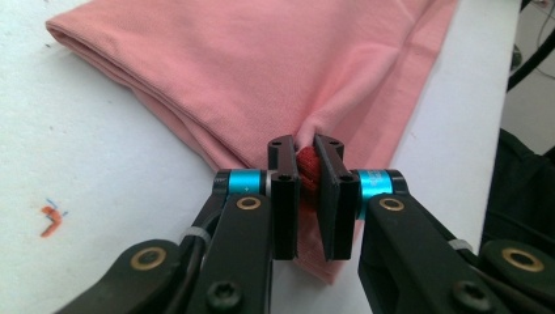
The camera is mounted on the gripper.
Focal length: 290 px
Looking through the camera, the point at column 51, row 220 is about 10 centimetres away.
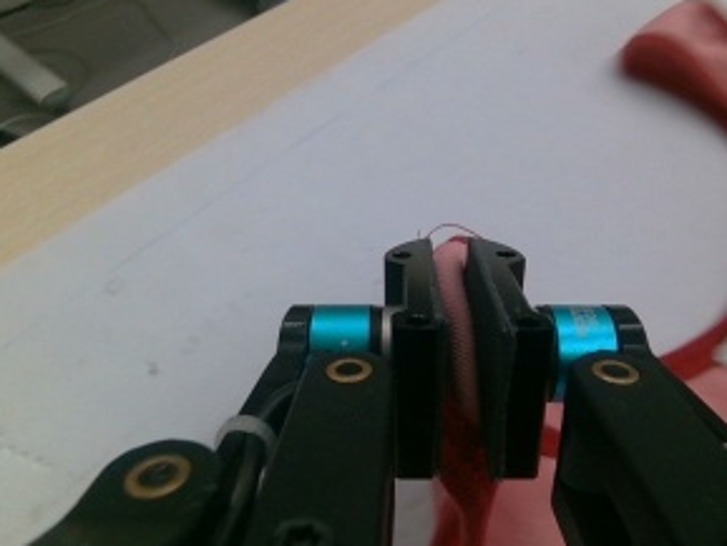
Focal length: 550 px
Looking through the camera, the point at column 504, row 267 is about 10 centimetres away.
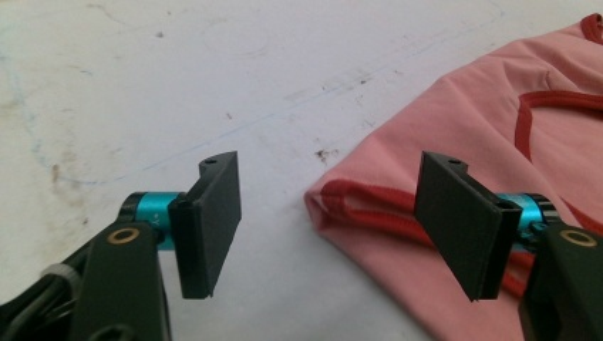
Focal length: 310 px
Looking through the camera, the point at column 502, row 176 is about 15 centimetres away.
